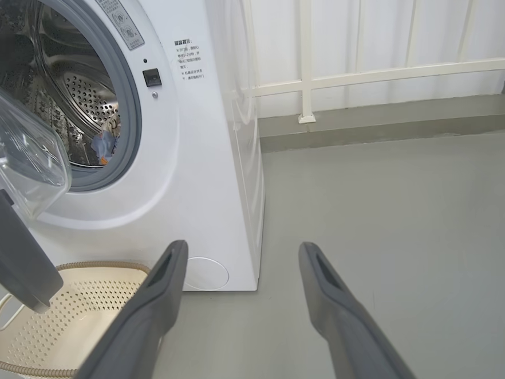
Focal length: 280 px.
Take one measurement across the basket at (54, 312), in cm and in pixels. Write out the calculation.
True size ≈ 22.5 cm
Opposite edges: (12, 371), (93, 261)
Apparent size = √((93 − 12)² + (371 − 261)²) = 137 px
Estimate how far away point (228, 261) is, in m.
0.549
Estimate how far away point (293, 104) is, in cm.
123.2
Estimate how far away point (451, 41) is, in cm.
102.6
